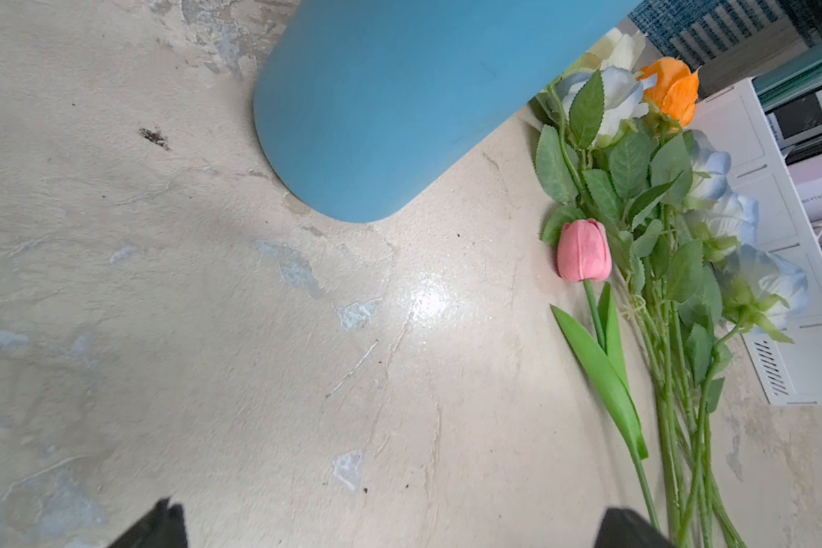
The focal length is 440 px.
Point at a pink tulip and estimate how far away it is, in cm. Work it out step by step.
Location: (581, 249)
Edges: (584, 219), (584, 280)
Apparent size = 280 - 219 = 61 px
Real size ~ 4.1 cm
Depth = focal length * real size / apparent size = 440 * 4.1 / 61 = 29.6 cm
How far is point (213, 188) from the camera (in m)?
0.20
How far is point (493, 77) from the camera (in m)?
0.14
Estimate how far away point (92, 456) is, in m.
0.16
